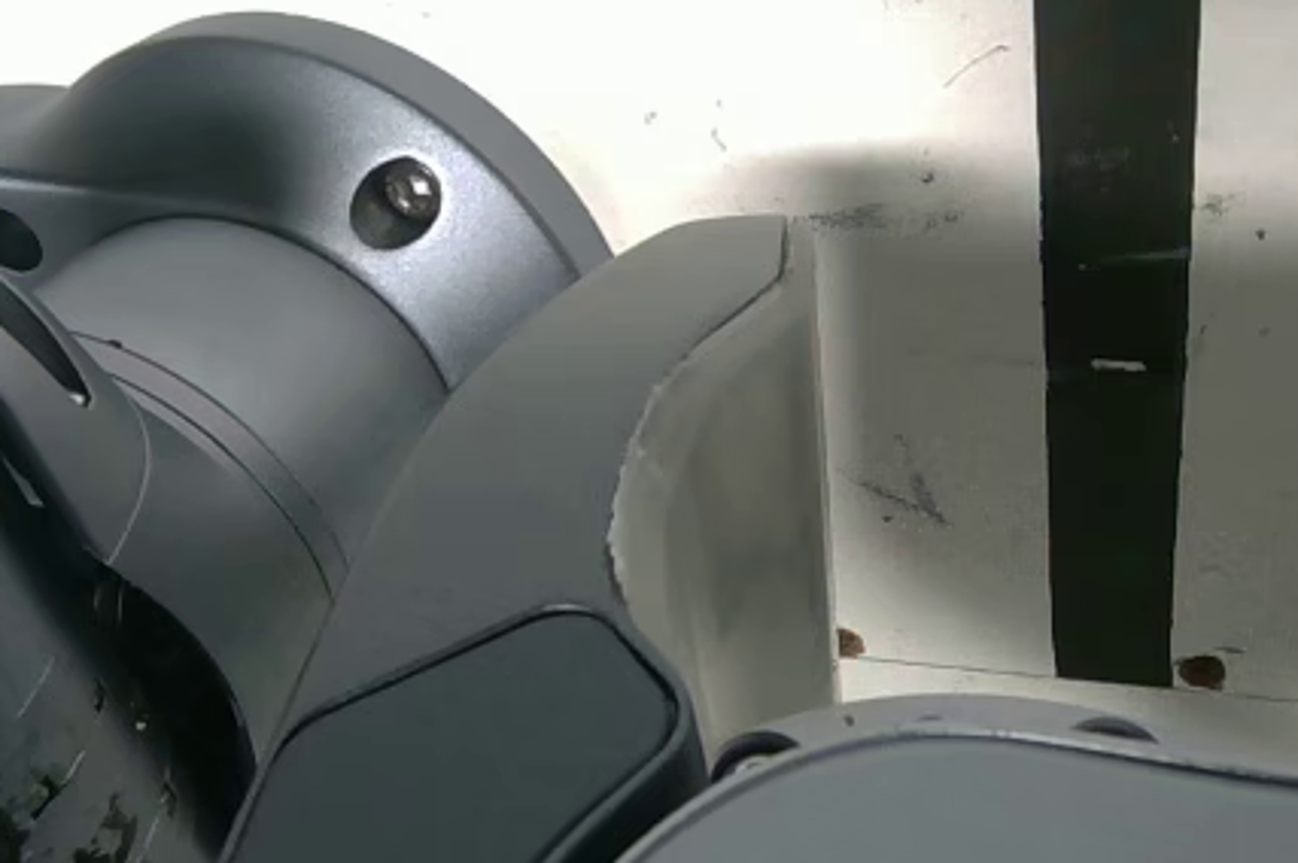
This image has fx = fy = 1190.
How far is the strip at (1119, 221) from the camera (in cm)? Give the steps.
True span: about 2.0 cm
Opposite edges: (1041, 221), (1190, 221)
Span in pixels = 1190 - 1041 = 149 px
Distance = focal length * true span / span in pixels = 1190 * 2.0 / 149 = 16.0 cm
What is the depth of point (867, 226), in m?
0.171
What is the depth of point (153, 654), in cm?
13.1
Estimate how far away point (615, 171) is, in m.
0.176
